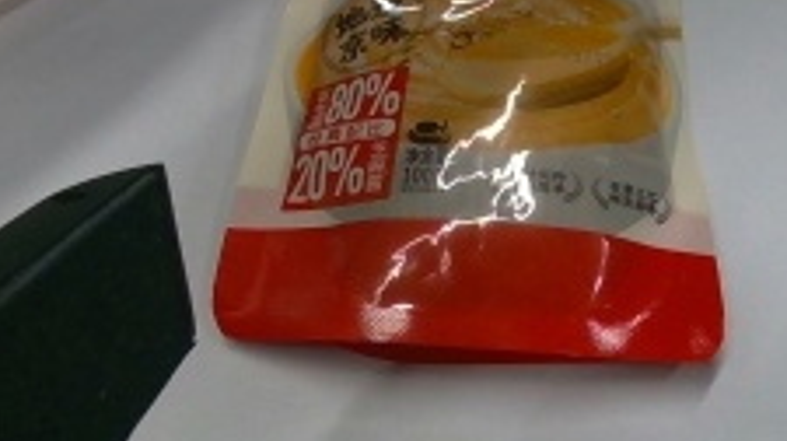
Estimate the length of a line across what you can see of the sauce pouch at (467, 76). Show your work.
Physical span ≈ 8.5 cm
Edges: (274, 74), (680, 80)
Apparent span = sqrt((680 - 274)^2 + (80 - 74)^2) = 406 px
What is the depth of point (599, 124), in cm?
14.1
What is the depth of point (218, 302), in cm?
13.5
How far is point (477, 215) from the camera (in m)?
0.130
